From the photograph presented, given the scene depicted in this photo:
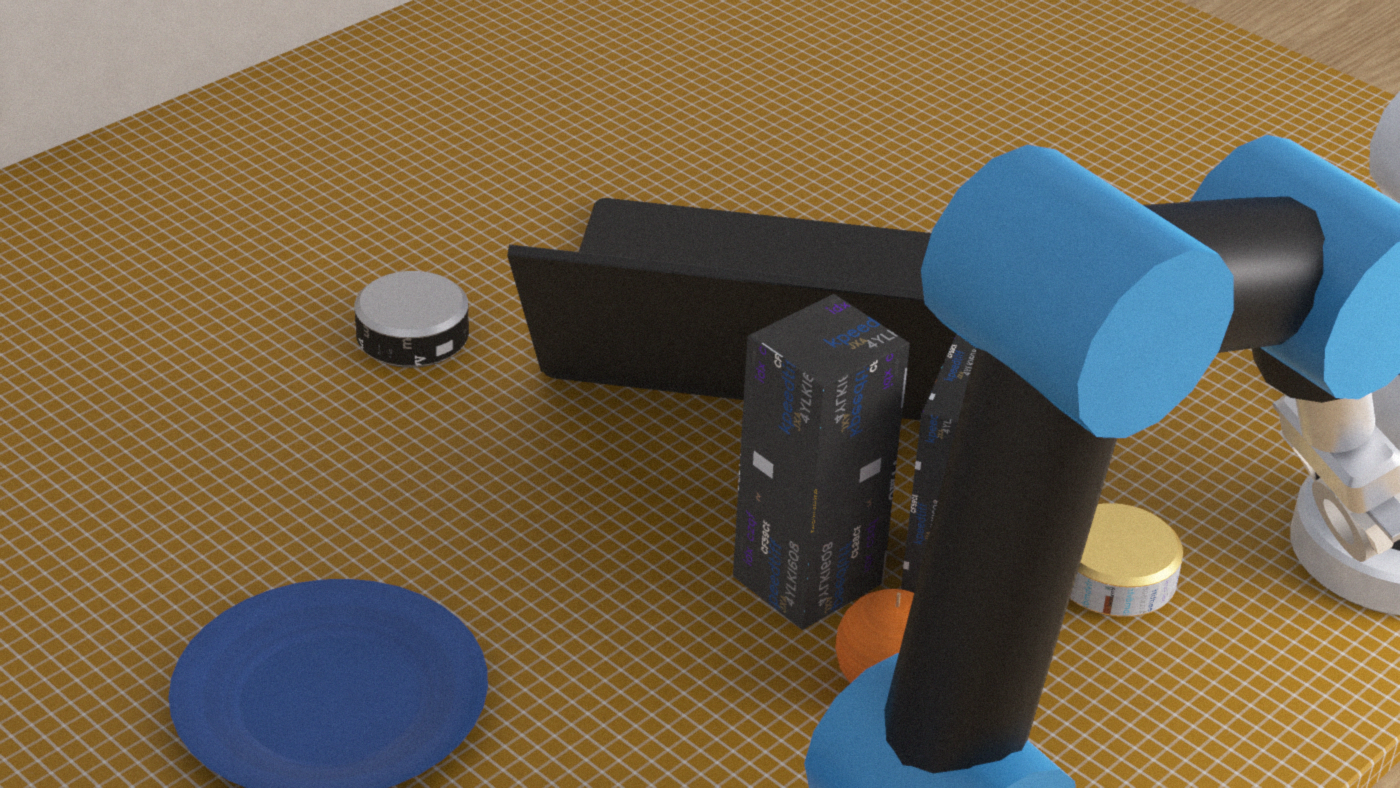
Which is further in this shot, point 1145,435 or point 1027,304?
point 1145,435

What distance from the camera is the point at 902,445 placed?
1.788 metres

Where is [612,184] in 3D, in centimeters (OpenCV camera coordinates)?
(-7.3, -17.5, 205.5)

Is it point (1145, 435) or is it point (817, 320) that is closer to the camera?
point (817, 320)

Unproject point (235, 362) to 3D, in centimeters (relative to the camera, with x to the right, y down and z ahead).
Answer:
(-34.6, -2.3, 183.7)

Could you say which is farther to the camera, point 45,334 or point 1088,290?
point 45,334

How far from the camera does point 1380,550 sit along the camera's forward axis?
148.2 cm

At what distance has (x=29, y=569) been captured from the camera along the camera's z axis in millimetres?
1644

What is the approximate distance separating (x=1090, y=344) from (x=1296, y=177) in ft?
0.792

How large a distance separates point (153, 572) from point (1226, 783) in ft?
2.336

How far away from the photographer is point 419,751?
1.507 meters

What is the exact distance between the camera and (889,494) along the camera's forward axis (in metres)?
1.616

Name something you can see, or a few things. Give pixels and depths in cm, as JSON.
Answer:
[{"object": "plate", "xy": [328, 687], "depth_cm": 156.0}]

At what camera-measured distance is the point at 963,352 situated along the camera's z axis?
1.581m

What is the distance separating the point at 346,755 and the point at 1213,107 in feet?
3.514

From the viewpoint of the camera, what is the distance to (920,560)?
5.236ft

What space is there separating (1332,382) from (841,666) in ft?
1.314

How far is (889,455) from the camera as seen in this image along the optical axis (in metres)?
1.593
